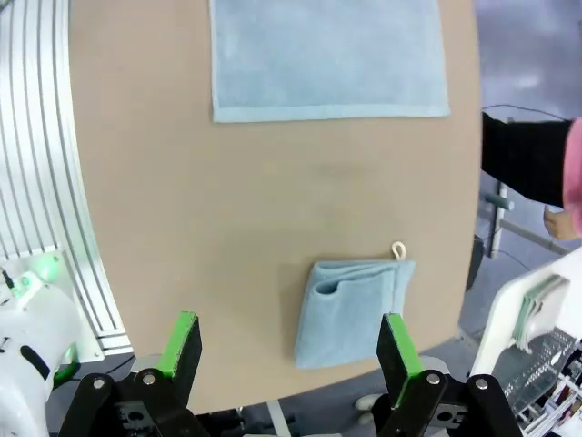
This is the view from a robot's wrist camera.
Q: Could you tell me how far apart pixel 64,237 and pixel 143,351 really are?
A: About 24.1 centimetres.
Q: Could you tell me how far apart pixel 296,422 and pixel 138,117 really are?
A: About 196.0 centimetres.
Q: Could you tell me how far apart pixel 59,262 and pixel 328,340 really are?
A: About 46.8 centimetres.
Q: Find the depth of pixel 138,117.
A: The camera is 33.4 centimetres from pixel 138,117.
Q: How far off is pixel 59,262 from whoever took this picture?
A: 46.7 centimetres, roughly.
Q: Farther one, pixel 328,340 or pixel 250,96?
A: I'd go with pixel 328,340.
